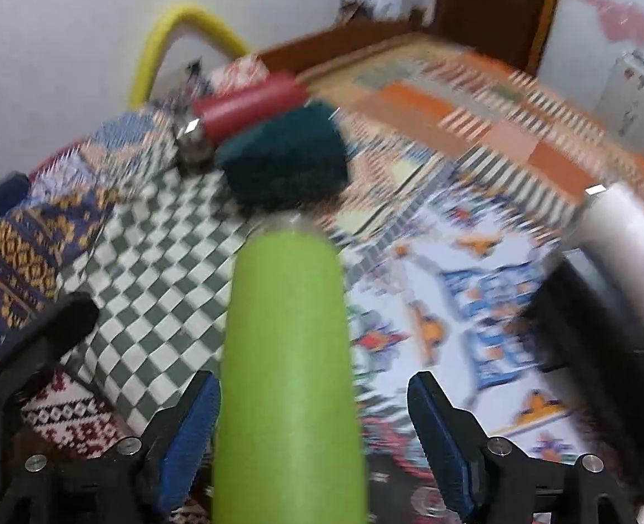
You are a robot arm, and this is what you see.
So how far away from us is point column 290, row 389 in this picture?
120 mm
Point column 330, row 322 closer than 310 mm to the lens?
Yes
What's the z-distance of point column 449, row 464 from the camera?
71 mm
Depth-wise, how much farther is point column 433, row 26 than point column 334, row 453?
2080 mm
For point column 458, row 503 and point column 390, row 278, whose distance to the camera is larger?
Point column 390, row 278
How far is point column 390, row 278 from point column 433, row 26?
2879 mm
